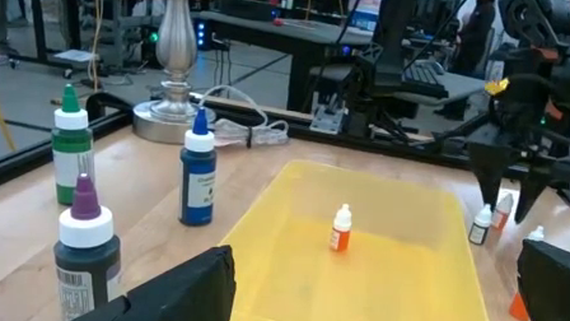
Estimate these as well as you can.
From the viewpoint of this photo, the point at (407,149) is 71.1 cm away.
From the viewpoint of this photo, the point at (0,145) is 256.2 cm away.
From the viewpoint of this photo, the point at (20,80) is 370.0 cm away.
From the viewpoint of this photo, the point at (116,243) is 25.8 cm away.
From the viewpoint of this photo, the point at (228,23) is 127.1 cm away.
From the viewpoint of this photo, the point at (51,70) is 411.5 cm away.
